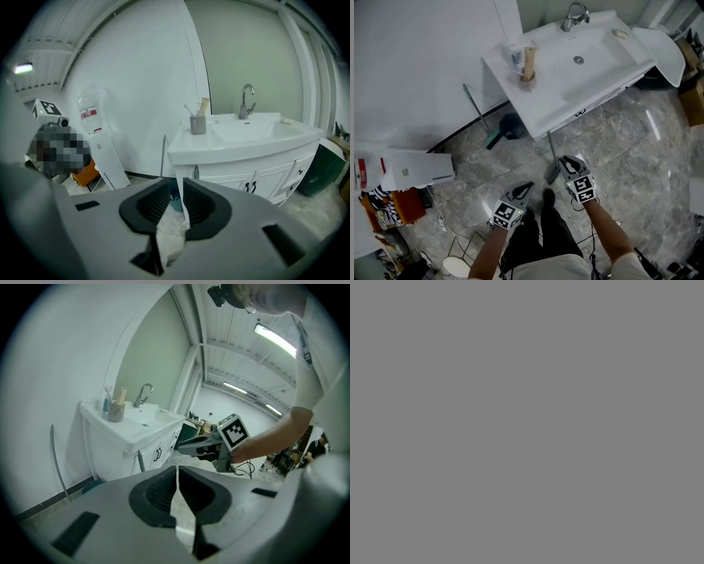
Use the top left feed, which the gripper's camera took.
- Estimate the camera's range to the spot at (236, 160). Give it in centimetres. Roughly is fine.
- ~26 centimetres
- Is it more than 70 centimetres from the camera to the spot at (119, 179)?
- yes
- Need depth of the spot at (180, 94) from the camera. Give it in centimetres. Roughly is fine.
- ~67 centimetres
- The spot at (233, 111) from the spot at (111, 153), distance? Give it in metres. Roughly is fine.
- ~1.49 metres
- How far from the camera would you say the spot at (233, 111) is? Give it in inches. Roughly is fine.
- ~28 inches
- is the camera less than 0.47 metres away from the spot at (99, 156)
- no
